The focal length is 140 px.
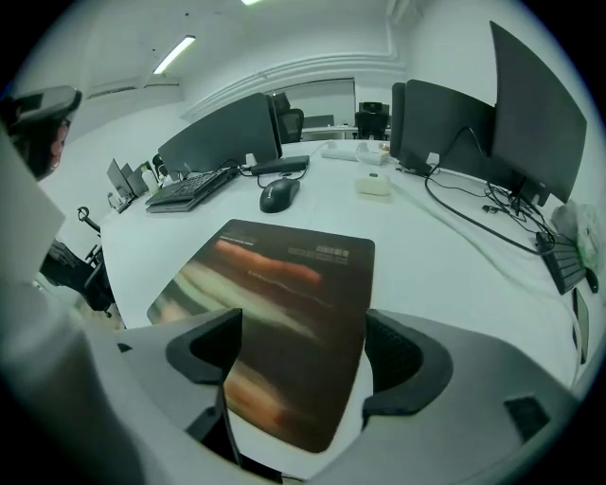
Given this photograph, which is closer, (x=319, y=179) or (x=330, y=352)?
(x=330, y=352)

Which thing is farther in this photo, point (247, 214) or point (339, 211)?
point (247, 214)

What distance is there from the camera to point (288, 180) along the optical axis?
278 mm

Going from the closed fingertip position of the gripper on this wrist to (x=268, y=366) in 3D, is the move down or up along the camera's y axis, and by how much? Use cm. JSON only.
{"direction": "down", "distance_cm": 4.6}

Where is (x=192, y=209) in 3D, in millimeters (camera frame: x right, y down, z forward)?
(-287, -78, 323)

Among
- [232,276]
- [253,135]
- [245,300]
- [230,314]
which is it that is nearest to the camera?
[230,314]

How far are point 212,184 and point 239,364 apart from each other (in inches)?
16.72

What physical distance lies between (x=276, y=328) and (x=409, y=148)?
520 mm

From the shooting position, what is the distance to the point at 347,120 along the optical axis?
8.065 ft

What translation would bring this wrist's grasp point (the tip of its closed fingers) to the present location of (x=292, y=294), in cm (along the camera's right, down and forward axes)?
(-0.1, 0.0, 2.6)

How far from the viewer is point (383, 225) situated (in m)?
0.186

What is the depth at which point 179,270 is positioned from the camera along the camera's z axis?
171 millimetres

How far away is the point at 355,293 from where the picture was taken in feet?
0.409

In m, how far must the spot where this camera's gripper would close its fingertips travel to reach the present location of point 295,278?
0.040

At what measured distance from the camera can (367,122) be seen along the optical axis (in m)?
1.711

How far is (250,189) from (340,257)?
0.297 m

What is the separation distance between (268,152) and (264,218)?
36.0 centimetres

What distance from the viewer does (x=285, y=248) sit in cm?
17.8

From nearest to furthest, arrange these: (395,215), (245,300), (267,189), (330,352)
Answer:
(330,352)
(245,300)
(395,215)
(267,189)

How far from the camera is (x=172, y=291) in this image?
14.5 cm

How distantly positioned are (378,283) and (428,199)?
0.237m

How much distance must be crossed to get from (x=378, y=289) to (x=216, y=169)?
0.743 m

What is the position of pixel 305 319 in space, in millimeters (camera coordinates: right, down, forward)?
(4, 69, 113)

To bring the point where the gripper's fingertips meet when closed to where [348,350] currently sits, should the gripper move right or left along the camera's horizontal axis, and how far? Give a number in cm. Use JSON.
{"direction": "right", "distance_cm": 4.4}

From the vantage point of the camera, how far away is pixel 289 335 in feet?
0.343

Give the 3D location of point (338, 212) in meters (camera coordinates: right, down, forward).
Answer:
(0.061, -0.043, 0.222)
